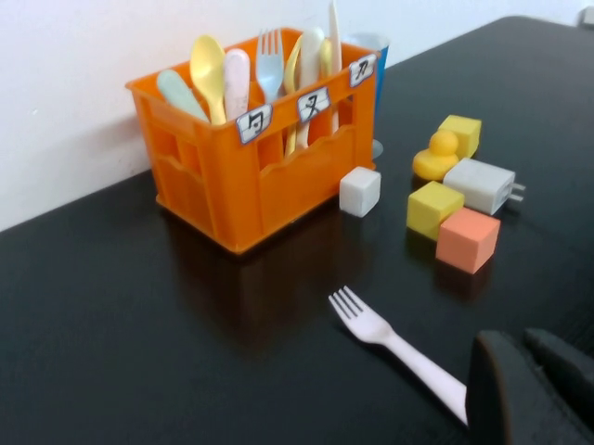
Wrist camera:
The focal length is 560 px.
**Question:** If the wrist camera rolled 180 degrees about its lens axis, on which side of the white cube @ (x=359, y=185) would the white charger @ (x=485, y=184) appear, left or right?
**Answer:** Left.

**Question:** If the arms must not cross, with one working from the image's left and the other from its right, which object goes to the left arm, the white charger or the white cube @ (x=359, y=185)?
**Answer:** The white cube.

